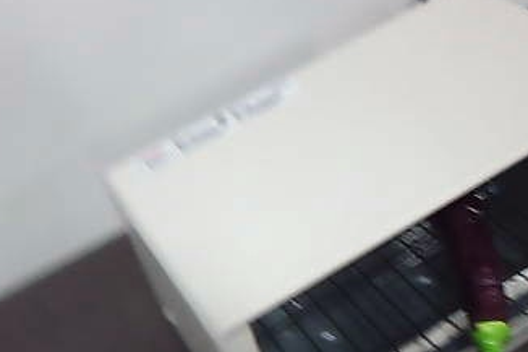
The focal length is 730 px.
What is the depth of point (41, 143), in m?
0.739
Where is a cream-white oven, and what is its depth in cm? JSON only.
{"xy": [370, 148], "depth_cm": 52.8}
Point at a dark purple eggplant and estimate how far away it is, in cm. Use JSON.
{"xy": [475, 260], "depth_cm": 55.0}
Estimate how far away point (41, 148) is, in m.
0.742
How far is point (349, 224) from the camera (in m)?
0.481
